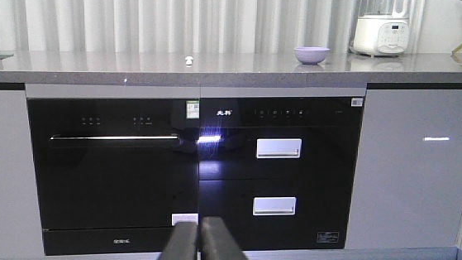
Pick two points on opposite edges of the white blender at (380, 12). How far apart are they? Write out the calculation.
Real size ≈ 21.5 cm
Edges: (359, 11), (408, 15)
Size in pixels = sqrt((408 - 359)^2 + (15 - 11)^2) = 49 px
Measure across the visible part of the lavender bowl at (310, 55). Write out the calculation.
Real size ≈ 11.1 cm
Edges: (296, 55), (326, 55)
Size in pixels = 326 - 296 = 30 px
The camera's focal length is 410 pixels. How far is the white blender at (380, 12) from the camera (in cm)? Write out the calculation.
Distance from the camera = focal length * real size / size in pixels = 410 * 21.5 / 49 = 179.9 cm
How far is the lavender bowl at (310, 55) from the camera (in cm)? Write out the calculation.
Distance from the camera = focal length * real size / size in pixels = 410 * 11.1 / 30 = 151.7 cm
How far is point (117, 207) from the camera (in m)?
1.519
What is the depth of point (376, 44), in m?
1.798
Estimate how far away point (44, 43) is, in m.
1.968
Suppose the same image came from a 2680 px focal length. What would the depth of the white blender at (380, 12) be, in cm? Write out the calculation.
Distance from the camera = focal length * real size / size in pixels = 2680 * 21.5 / 49 = 1175.9 cm
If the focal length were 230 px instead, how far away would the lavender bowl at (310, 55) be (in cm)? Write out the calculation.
Distance from the camera = focal length * real size / size in pixels = 230 * 11.1 / 30 = 85.1 cm
